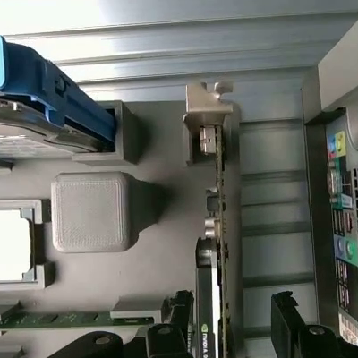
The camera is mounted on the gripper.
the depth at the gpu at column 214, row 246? About 18.9 cm
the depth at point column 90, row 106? About 18.8 cm
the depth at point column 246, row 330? About 26.4 cm
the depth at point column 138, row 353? About 9.9 cm
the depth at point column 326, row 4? About 26.7 cm
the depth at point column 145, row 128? About 27.0 cm
